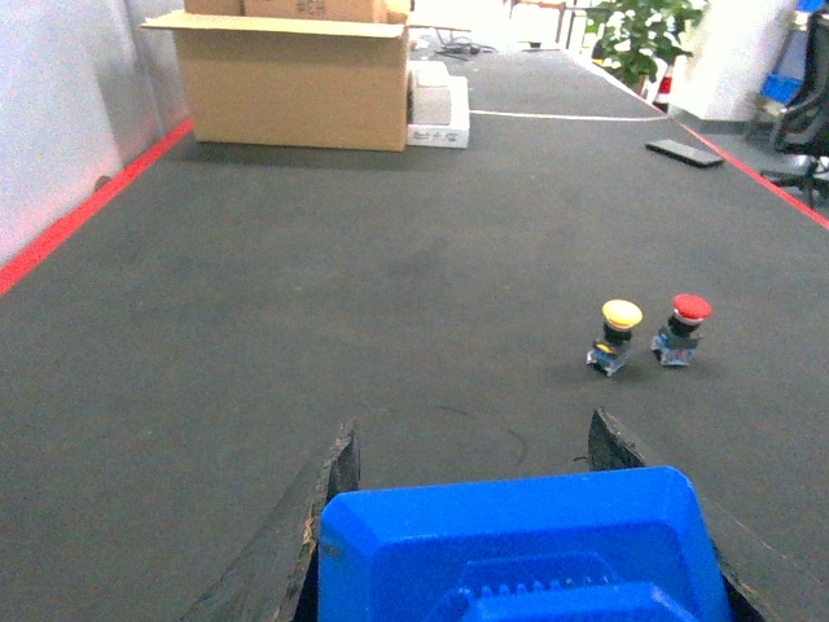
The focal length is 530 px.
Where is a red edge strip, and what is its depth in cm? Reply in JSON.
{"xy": [23, 262], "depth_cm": 73.6}
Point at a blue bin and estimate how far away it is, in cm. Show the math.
Pixel: (612, 544)
Edge pixels: (320, 544), (711, 544)
Apparent size = 711 - 320 = 391 px
Real size: about 4.9 cm
Distance from the camera = focal length * real size / apparent size = 530 * 4.9 / 391 = 6.6 cm
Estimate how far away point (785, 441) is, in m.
0.514
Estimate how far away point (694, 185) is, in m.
1.081
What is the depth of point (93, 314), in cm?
63.9
